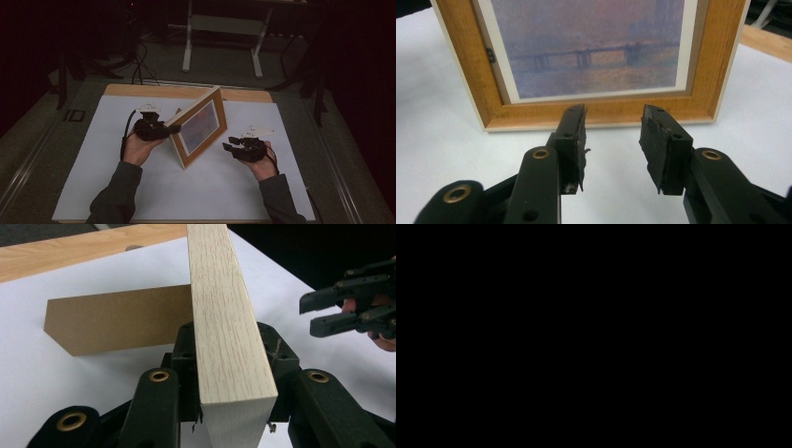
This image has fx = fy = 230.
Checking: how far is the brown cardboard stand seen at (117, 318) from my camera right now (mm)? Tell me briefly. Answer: 223 millimetres or so.
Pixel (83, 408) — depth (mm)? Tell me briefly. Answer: Estimated at 62 millimetres.
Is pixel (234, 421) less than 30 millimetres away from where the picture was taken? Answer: No
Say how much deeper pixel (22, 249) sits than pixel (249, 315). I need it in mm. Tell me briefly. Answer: It's 264 millimetres farther away.
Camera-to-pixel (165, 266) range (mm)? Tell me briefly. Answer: About 389 millimetres from the camera.
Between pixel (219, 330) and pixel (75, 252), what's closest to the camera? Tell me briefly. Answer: pixel (219, 330)
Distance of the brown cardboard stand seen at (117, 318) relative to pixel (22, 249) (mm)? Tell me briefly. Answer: ~247 millimetres
